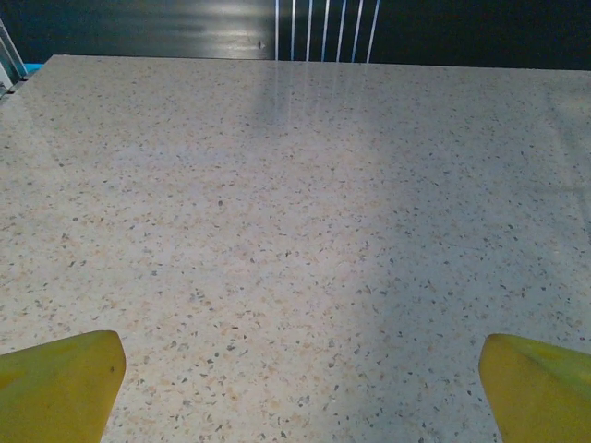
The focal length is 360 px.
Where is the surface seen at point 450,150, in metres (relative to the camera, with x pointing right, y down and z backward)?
(0.139, -0.063, -0.322)

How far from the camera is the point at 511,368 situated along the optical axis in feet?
0.262

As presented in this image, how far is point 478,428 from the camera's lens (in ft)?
0.553

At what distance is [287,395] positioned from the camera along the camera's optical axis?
176 mm

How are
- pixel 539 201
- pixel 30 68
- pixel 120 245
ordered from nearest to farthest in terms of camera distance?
pixel 120 245
pixel 539 201
pixel 30 68

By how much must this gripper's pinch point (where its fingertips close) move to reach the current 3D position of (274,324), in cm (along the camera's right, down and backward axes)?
(-1.3, 2.4, -10.8)

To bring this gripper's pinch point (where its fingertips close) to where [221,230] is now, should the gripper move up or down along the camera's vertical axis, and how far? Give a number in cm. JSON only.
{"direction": "up", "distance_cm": 2.8}

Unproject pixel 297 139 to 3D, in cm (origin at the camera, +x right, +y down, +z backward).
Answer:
(0.2, -7.3, -32.5)

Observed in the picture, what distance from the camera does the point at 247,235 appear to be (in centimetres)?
24.5

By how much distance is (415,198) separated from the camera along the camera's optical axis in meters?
0.276

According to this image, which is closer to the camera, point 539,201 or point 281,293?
point 281,293

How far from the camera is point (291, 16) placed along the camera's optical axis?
0.403 metres

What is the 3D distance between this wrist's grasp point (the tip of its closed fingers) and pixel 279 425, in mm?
96

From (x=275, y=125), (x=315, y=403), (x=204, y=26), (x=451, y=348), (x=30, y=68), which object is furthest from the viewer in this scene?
(x=30, y=68)

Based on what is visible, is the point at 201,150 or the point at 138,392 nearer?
the point at 138,392

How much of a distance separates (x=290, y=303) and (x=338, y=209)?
85 mm

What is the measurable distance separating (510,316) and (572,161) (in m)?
0.196

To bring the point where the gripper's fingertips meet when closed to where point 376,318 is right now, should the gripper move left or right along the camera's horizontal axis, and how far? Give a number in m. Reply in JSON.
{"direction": "right", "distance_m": 0.045}

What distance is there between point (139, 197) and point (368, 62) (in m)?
0.324

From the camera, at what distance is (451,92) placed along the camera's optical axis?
39.9 centimetres

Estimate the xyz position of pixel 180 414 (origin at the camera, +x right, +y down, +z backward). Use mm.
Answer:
(-54, 91, -168)

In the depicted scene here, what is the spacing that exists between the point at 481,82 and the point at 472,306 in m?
0.319

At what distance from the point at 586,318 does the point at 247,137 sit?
0.277 m

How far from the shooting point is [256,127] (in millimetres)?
336

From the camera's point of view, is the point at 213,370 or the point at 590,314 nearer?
the point at 213,370

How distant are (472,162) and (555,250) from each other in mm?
99

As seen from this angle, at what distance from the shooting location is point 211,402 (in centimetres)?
17.2
